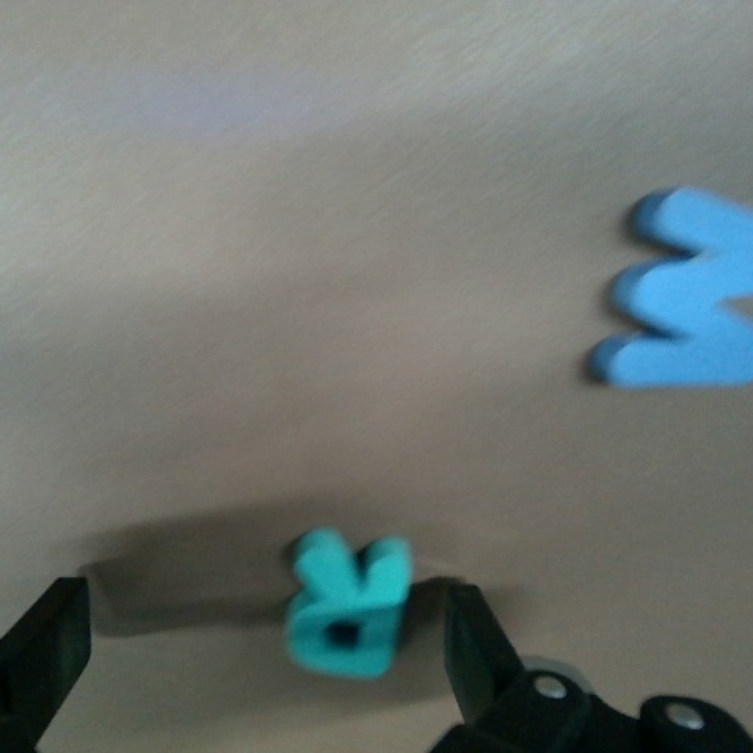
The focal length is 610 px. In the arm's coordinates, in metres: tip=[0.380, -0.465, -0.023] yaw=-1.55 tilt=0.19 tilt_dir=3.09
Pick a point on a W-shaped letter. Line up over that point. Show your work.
W-shaped letter: at (745, 251)
Spot straight below the gripper: (267, 613)
Error right in the image ~ 0.096 m
Error up in the image ~ 0.095 m
Image right, in the arm's axes = (cos(yaw), sin(yaw)) = (cos(-1.55), sin(-1.55)) = (0.021, -1.000)
Image up, in the arm's axes = (-sin(yaw), cos(yaw)) = (1.000, 0.021)
Move = error right * image right + error up * image up = 0.096 * (0.021, -1.000) + 0.095 * (1.000, 0.021) = (0.097, -0.094) m
Goal = tip + move = (0.380, -0.465) + (0.097, -0.094) = (0.477, -0.559) m
Distance to move = sqrt(0.097**2 + (-0.094)**2) = 0.135 m
Lined up already (within 0.02 m)? 0.135 >= 0.02, so no
